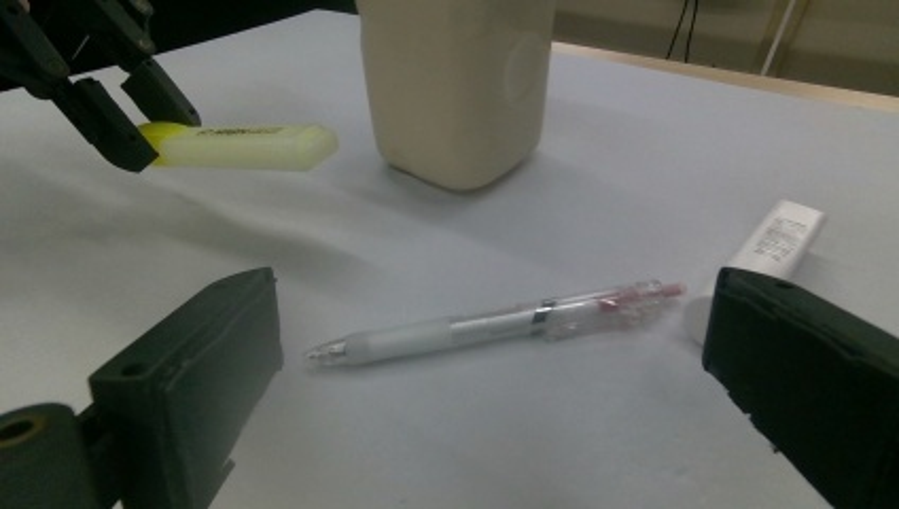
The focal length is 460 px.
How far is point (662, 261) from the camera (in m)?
0.208
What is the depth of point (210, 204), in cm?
25.6
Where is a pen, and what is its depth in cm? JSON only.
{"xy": [554, 319], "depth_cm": 17.5}
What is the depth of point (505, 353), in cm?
17.2
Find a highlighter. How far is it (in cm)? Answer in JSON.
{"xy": [259, 147], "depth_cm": 18.8}
